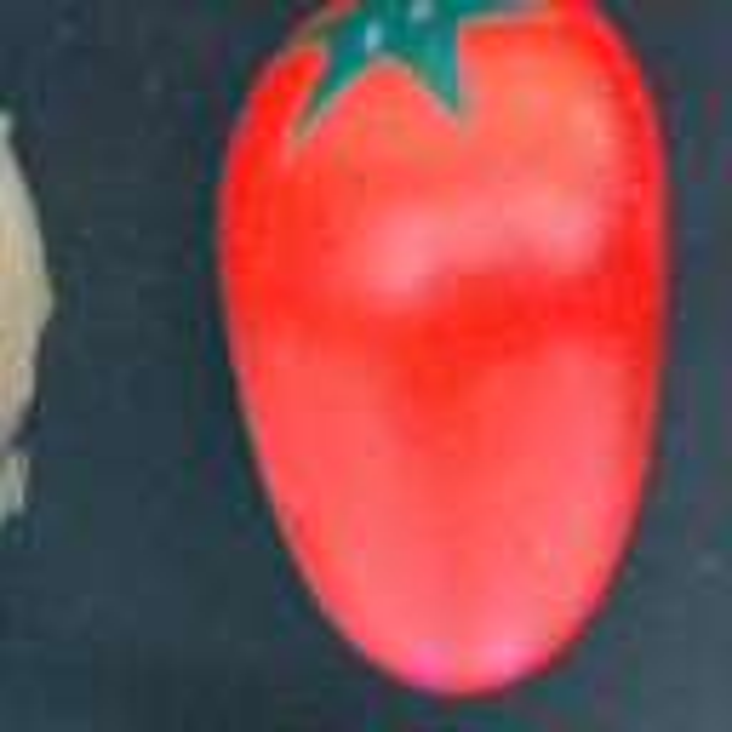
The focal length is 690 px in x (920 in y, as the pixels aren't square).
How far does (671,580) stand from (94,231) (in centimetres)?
11.2

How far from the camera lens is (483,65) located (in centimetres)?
6.7

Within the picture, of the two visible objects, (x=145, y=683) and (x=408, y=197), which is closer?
(x=408, y=197)

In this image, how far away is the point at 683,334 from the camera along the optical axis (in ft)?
0.370

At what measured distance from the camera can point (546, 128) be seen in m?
0.066

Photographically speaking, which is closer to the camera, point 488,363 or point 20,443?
point 488,363

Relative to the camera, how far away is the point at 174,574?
125 millimetres

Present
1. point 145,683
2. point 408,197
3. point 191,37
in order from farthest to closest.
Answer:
point 145,683
point 191,37
point 408,197

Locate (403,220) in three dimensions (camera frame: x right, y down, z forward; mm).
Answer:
(4, -11, 66)

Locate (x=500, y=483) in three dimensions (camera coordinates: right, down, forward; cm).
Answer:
(1.4, 0.9, 7.2)

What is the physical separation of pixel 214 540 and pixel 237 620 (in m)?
0.015

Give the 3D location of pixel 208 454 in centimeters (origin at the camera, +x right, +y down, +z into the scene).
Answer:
(-2.6, 1.0, 11.5)

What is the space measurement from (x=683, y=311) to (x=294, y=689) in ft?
0.288

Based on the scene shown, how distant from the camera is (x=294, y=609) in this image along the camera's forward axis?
130mm

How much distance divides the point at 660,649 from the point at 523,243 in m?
0.099

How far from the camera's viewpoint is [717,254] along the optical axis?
10.7 cm

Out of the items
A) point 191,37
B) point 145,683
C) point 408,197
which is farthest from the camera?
point 145,683

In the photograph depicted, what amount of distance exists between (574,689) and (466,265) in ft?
0.329

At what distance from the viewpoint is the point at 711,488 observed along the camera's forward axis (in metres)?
0.125

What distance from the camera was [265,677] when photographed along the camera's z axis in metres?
0.136

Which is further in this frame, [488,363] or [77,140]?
[77,140]

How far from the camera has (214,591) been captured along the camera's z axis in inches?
5.01

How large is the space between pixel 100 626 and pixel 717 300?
0.115m
